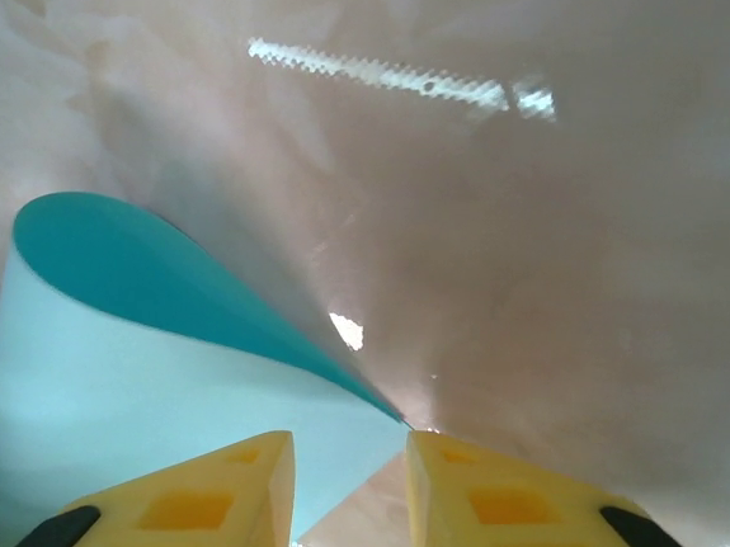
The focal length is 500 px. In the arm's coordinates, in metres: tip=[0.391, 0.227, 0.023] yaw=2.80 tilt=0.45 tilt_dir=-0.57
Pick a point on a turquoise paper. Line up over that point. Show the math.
Turquoise paper: at (137, 361)
Going straight down, the gripper lands at: (373, 420)
Error right in the picture ≈ -0.042 m
Error up in the picture ≈ 0.014 m
Picture right, in the arm's axes = (cos(yaw), sin(yaw)) = (cos(2.80), sin(2.80)) = (-0.942, 0.335)
Picture up, in the arm's axes = (-sin(yaw), cos(yaw)) = (-0.335, -0.942)
Move = error right × picture right + error up × picture up = -0.042 × (-0.942, 0.335) + 0.014 × (-0.335, -0.942) = (0.035, -0.027) m
Goal = tip + move = (0.391, 0.227) + (0.035, -0.027) = (0.426, 0.200) m
Distance to move = √(0.035² + (-0.027)²) = 0.044 m
Already lined up (within 0.02 m)? 0.044 ≥ 0.02, so no
